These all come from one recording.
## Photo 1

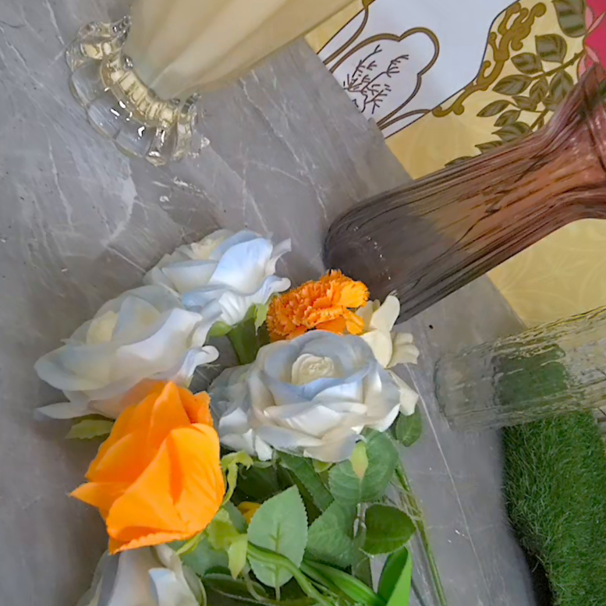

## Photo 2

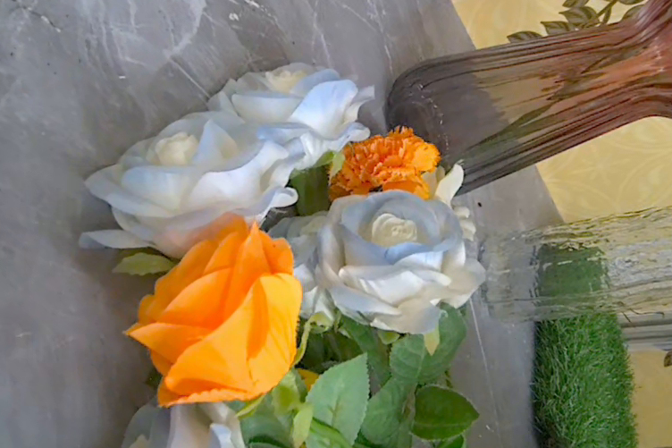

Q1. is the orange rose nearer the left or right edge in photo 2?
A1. Left.

